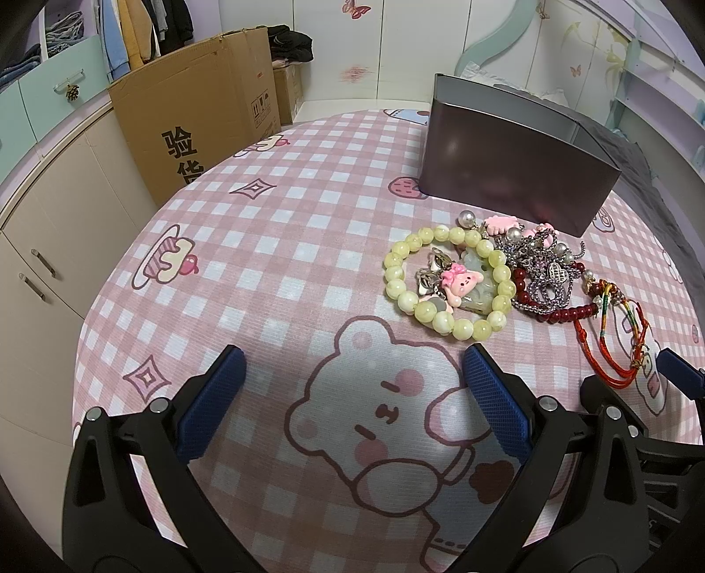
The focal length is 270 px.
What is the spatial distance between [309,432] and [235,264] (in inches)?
3.79

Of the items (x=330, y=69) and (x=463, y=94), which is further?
(x=330, y=69)

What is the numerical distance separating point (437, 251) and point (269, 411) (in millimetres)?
113

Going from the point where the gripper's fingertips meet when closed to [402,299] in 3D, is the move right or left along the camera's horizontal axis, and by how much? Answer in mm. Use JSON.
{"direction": "right", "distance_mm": 22}

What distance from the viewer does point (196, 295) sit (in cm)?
12.9

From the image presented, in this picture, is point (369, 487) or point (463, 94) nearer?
point (369, 487)

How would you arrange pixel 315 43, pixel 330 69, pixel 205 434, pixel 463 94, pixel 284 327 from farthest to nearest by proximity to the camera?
pixel 330 69 → pixel 315 43 → pixel 463 94 → pixel 284 327 → pixel 205 434

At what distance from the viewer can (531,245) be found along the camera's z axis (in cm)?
13.7

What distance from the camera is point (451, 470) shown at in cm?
8.2

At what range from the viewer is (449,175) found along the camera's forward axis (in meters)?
0.170

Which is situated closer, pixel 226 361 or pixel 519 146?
pixel 226 361

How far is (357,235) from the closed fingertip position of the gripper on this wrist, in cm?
6.0

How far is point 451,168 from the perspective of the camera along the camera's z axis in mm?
166

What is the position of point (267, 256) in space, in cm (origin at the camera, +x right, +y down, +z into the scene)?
(-4.8, -0.8, 14.5)

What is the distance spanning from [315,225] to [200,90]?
2.123ft

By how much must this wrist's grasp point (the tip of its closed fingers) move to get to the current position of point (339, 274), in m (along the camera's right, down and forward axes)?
(-0.007, -0.033, 0.008)

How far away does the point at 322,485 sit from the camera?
0.079 metres

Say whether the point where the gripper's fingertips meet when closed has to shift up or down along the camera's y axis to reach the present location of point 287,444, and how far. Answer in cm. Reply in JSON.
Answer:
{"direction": "down", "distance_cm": 3.3}

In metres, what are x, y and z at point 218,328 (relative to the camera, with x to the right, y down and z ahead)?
(-0.066, 0.028, 0.119)

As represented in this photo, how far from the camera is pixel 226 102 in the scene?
1.744 ft

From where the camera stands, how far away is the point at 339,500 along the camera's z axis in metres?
0.075

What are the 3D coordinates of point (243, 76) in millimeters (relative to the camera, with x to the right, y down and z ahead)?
(-280, -493, 520)

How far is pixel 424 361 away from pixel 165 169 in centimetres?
91.9

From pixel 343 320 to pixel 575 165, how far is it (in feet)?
0.582

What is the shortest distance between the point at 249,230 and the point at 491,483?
0.603 feet

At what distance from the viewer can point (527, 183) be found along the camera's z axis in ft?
0.500

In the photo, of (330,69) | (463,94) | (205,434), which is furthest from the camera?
(330,69)
